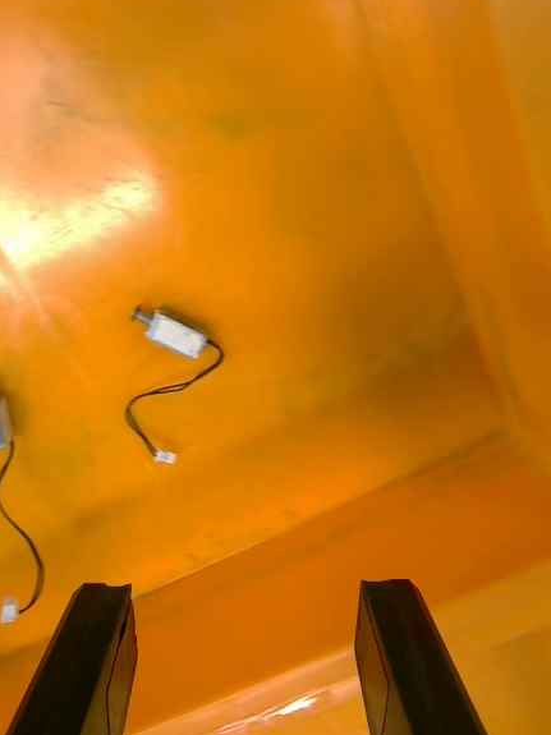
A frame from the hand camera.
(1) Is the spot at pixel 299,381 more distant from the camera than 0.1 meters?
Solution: Yes
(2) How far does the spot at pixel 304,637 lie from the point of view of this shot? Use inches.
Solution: Approximately 7.7 inches
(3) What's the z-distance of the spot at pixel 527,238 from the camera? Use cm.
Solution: Approximately 14.1 centimeters
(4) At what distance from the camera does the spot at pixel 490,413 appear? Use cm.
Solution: Approximately 22.9 centimeters
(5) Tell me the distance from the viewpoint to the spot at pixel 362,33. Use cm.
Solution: Approximately 16.7 centimeters
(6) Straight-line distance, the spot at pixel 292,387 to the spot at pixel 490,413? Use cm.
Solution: Approximately 9.1 centimeters
